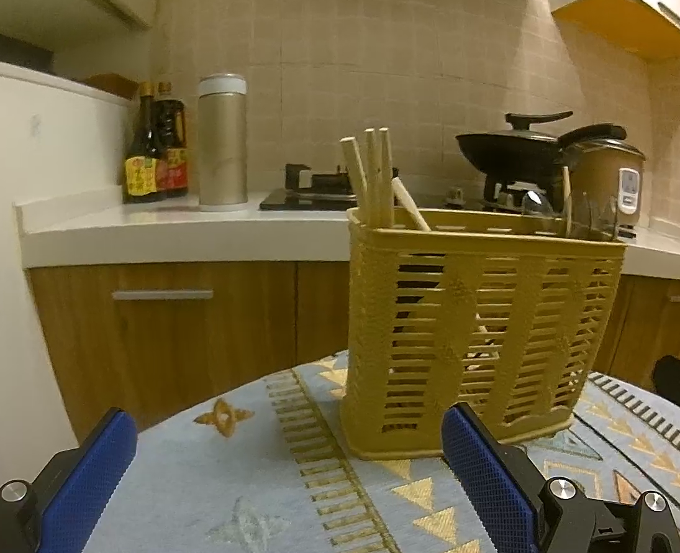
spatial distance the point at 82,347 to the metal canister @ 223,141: 366 mm
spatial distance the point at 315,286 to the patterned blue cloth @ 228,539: 342 mm
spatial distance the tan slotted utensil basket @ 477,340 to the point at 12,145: 591 mm
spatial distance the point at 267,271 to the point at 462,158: 798 mm
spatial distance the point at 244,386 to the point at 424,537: 185 mm
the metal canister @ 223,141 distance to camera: 495 mm
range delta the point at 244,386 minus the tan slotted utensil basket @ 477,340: 91 mm
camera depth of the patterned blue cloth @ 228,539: 157 mm
